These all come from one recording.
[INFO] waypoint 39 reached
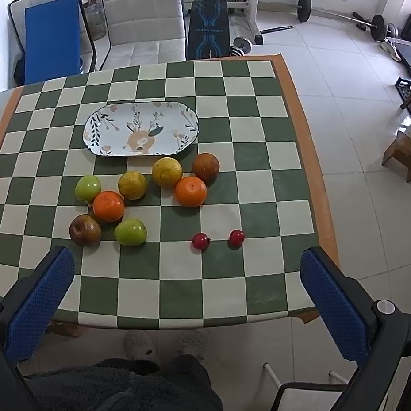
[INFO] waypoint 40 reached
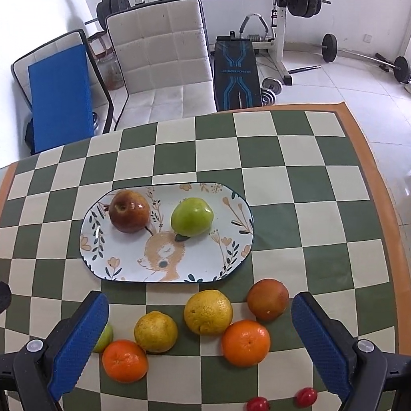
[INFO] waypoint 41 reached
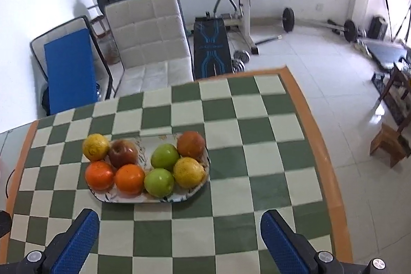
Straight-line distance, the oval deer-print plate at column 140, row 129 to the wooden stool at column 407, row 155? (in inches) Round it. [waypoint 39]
Approximately 58 inches.
